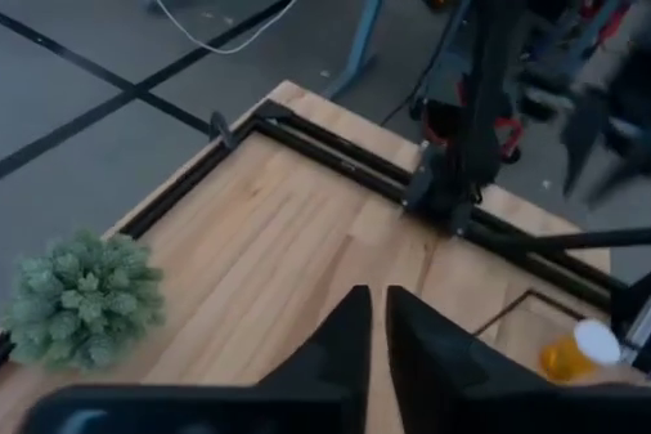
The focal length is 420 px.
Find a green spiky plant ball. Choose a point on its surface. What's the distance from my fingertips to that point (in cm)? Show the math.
Where the fingertips would meet: at (382, 308), depth ≈ 11.0 cm
Green spiky plant ball: at (85, 308), depth ≈ 37.7 cm
Ahead = object depth − fingertip depth = 37.7 − 11.0 = 26.7 cm
Right of the fingertips ≈ -24.6 cm
Down from the fingertips ≈ 4.7 cm
Total distance = √(ahead² + right² + down²) = √(26.7² + (-24.6)² + 4.7²) = 36.6 cm
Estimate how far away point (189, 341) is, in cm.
51.7
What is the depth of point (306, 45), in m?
2.67
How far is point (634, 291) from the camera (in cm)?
69.5
